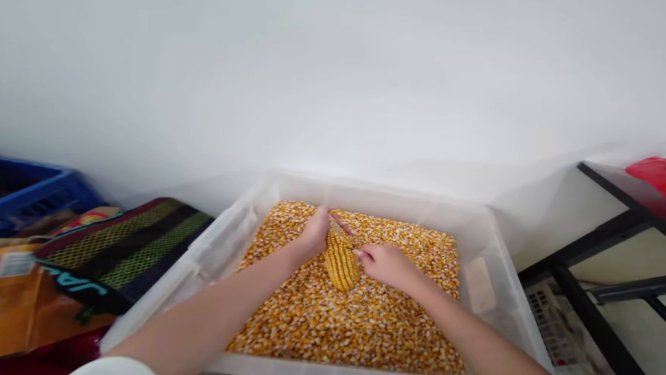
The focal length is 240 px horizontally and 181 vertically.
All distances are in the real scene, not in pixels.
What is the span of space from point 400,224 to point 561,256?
344 mm

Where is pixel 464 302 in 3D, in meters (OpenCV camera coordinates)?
(0.273, 0.318, 0.454)

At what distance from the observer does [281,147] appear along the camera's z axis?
2.960 ft

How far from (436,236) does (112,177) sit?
40.52 inches

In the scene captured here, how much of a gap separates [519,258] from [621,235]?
0.412 meters

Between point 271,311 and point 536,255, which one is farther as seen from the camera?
point 536,255

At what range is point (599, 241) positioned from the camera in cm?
33.4

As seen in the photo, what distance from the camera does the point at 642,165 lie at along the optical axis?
228mm

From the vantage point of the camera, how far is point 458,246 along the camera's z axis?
53.4cm

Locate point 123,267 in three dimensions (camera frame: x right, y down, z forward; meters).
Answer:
(-0.376, 0.196, 0.543)

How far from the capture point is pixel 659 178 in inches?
8.18

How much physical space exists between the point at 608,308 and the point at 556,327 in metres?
0.232

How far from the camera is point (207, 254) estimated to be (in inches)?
15.32

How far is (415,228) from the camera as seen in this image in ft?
1.840

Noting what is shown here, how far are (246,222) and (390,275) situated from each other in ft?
0.923

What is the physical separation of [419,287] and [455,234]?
13.11 inches

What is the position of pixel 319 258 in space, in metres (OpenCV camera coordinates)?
(-0.022, 0.194, 0.512)

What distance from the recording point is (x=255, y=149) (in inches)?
35.42

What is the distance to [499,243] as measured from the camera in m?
0.391
